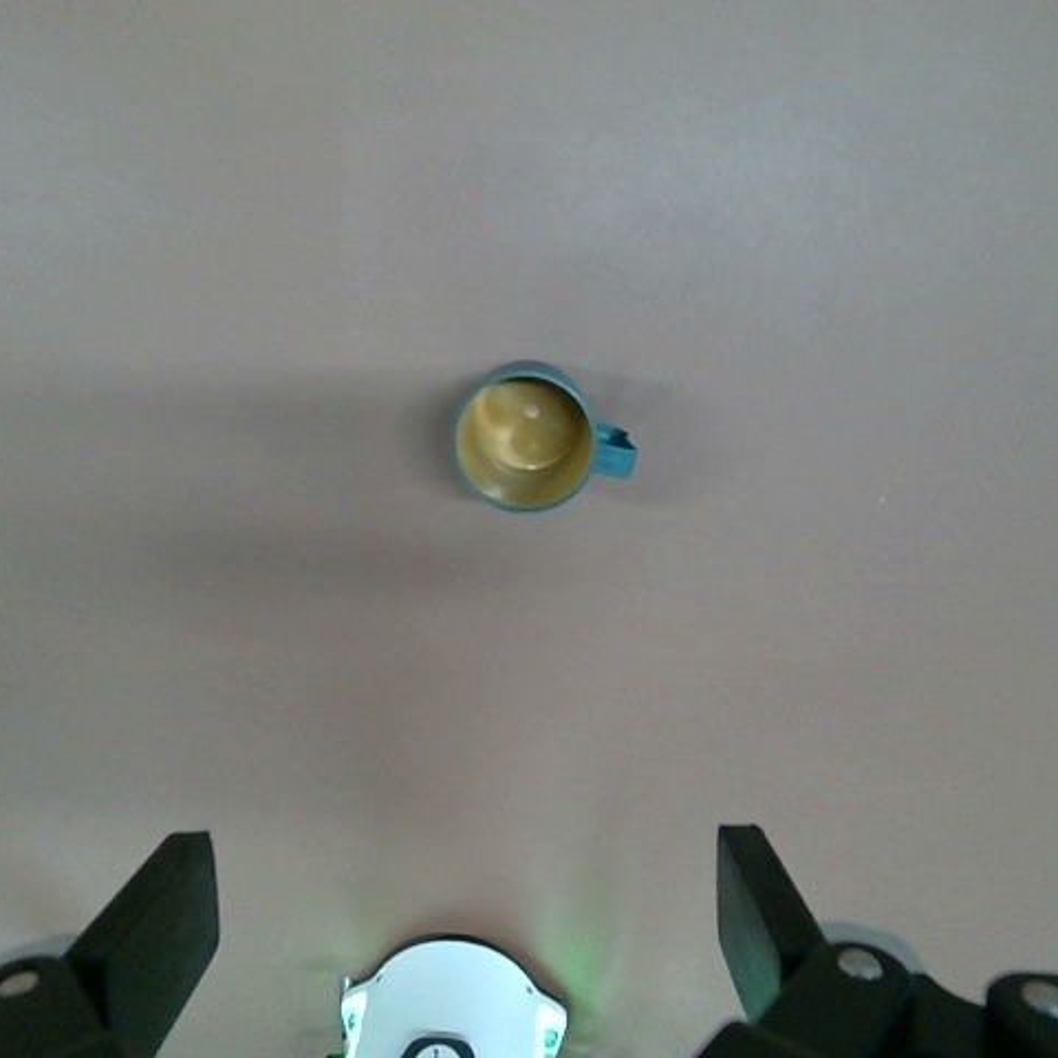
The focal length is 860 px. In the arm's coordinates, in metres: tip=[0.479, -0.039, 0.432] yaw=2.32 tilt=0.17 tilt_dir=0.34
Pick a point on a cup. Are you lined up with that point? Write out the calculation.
Cup: at (530, 441)
Spot straight below the gripper: (542, 452)
Gap right in the image ≈ -0.009 m
Gap up in the image ≈ 0.007 m
Image right, in the arm's axes = (cos(yaw), sin(yaw)) = (cos(2.32), sin(2.32)) = (-0.681, 0.732)
Image up, in the arm's axes = (-sin(yaw), cos(yaw)) = (-0.732, -0.681)
Move = gap right × image right + gap up × image up = -0.009 × (-0.681, 0.732) + 0.007 × (-0.732, -0.681) = (0.001, -0.011) m
Target = tip + move = (0.479, -0.039) + (0.001, -0.011) = (0.480, -0.050) m
Length of the move = √(0.001² + (-0.011)²) = 0.011 m
Lined up (within 0.02 m)? 0.011 < 0.02, so yes
